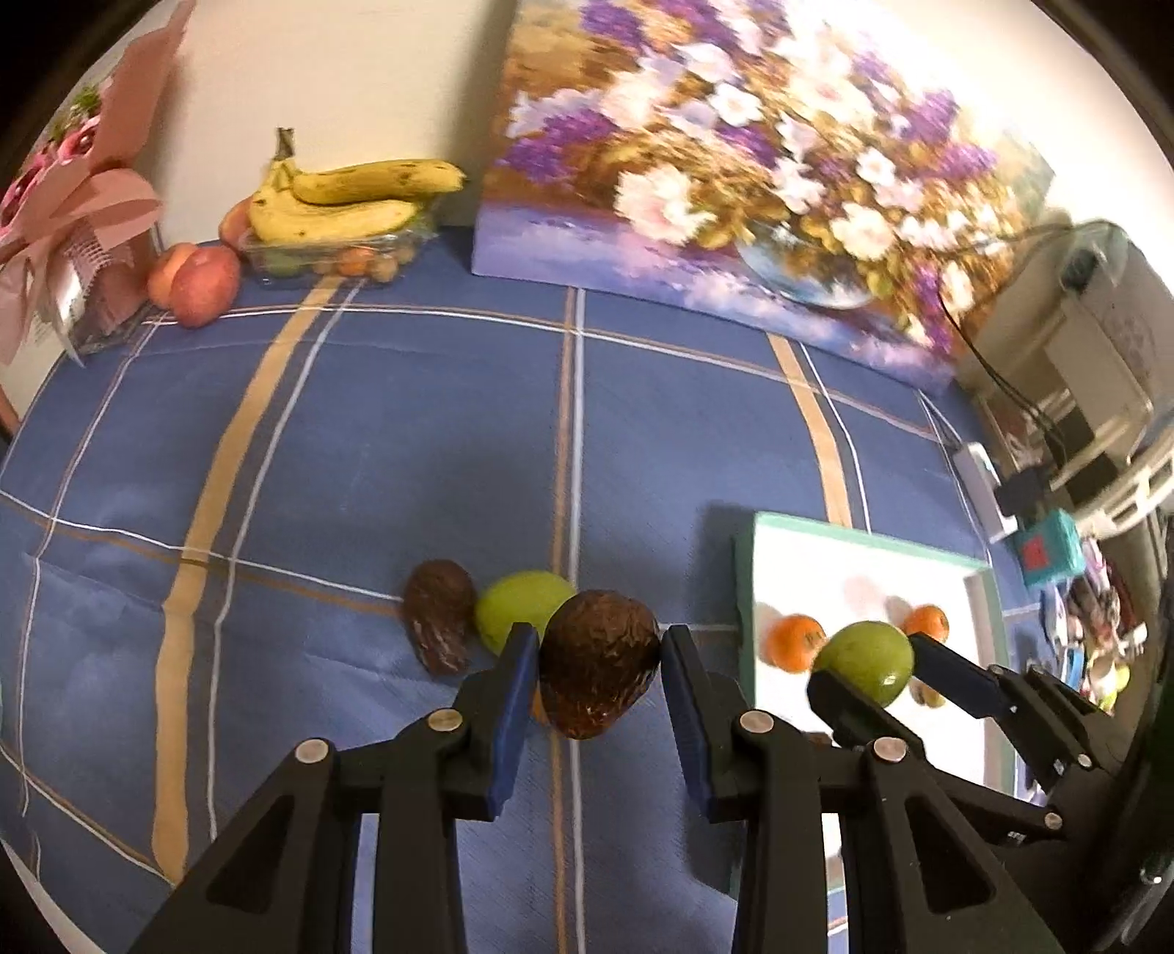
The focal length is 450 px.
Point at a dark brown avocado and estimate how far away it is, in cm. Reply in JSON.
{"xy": [438, 594], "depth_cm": 19.9}
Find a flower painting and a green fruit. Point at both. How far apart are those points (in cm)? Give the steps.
Flower painting: pixel (784, 166), depth ≈ 27.4 cm
Green fruit: pixel (532, 594), depth ≈ 20.5 cm
Difference in the image plane ≈ 38.7 cm
Depth difference = 27.4 - 20.5 = 6.9 cm
Total distance = sqrt(difference in the image plane^2 + depth difference^2) = sqrt(38.7^2 + 6.9^2) = 39.3 cm
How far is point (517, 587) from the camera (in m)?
0.206
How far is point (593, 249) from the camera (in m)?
0.343
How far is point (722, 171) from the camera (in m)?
0.284
